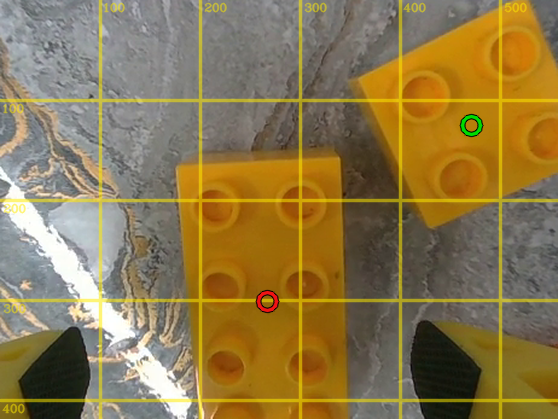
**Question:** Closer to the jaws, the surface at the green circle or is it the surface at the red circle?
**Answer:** The surface at the red circle.

